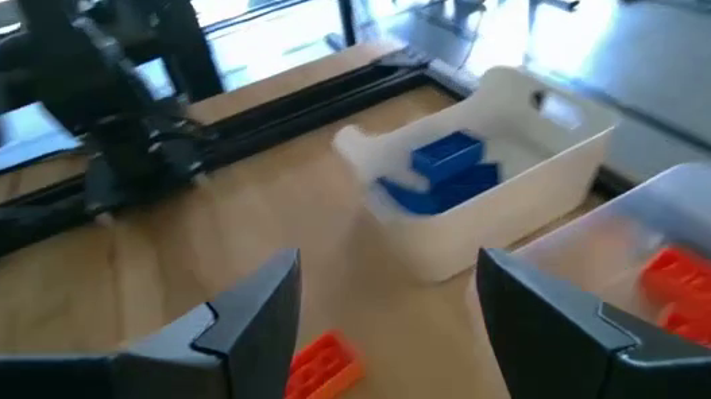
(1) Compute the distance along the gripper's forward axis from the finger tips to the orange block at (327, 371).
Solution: 12.8 centimeters forward.
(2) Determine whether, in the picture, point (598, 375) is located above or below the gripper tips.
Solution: In the picture, point (598, 375) is below the gripper tips.
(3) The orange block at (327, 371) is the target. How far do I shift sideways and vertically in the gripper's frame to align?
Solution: Shift 2.8 centimeters left and 15.5 centimeters down.
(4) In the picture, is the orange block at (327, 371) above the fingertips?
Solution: No.
